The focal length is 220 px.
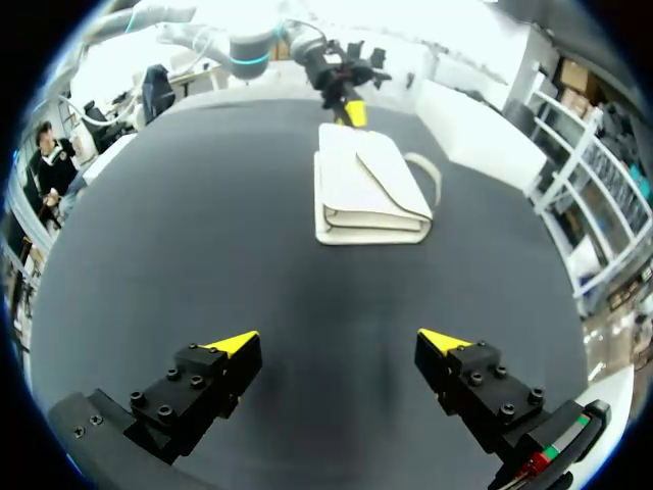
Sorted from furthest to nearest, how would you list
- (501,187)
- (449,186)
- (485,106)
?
(485,106) > (501,187) > (449,186)

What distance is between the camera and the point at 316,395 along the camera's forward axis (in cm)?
16.2

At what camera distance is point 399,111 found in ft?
1.970

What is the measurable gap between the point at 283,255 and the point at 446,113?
1.785ft

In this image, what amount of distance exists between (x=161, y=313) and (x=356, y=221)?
239 millimetres

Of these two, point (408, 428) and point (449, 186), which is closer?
point (408, 428)

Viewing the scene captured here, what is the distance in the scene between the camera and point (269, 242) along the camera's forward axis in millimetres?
245

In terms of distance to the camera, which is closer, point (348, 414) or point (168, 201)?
point (348, 414)

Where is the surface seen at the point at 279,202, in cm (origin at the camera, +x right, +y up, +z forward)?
(-7.9, 7.0, 28.2)

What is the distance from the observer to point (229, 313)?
191 mm

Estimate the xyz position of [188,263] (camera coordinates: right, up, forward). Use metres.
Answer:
(-0.176, -0.012, 0.213)

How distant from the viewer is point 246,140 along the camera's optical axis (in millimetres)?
373

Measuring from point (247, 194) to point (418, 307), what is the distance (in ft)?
0.884

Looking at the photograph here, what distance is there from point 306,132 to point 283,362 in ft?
1.415

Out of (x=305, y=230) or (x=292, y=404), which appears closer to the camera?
(x=292, y=404)

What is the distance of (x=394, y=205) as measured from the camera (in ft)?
0.722

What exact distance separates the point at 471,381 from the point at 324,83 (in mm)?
439

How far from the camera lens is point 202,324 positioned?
180 mm

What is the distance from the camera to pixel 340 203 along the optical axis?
20.8 cm

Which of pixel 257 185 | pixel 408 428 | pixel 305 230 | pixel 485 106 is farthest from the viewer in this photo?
pixel 485 106

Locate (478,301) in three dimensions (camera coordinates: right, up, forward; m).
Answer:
(0.184, -0.062, 0.236)

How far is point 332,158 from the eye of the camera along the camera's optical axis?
0.249m

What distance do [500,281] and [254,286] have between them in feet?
1.105
